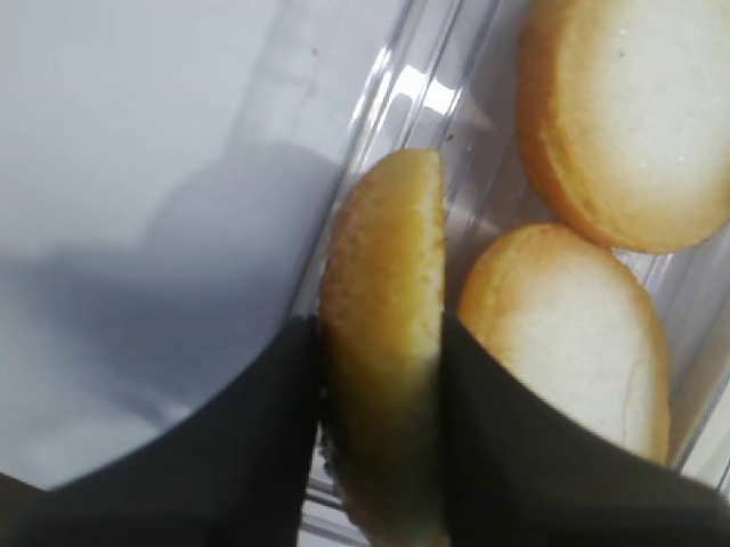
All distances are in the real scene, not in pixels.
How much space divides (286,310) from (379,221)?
9.3 centimetres

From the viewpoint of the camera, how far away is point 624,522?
0.049 metres

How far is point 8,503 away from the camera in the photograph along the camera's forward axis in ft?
0.627

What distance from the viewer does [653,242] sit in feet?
0.526

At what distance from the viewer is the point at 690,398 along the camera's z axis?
182 mm

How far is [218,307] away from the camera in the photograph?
0.620 ft

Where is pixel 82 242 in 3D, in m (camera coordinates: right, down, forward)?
(-0.093, -0.002, 0.184)

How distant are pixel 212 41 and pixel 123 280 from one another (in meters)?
0.084

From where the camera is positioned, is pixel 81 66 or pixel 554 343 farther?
pixel 81 66

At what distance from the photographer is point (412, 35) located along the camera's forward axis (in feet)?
0.606

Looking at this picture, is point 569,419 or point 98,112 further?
point 98,112

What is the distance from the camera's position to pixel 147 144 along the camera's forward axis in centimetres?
18.3

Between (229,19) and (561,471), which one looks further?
(229,19)

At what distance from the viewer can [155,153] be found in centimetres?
18.3

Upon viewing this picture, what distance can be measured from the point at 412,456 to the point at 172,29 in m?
0.152

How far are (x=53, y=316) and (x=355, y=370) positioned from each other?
0.439ft

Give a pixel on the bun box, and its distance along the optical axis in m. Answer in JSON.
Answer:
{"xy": [388, 92], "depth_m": 0.186}

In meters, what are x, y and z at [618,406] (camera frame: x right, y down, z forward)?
(0.071, 0.045, 0.160)
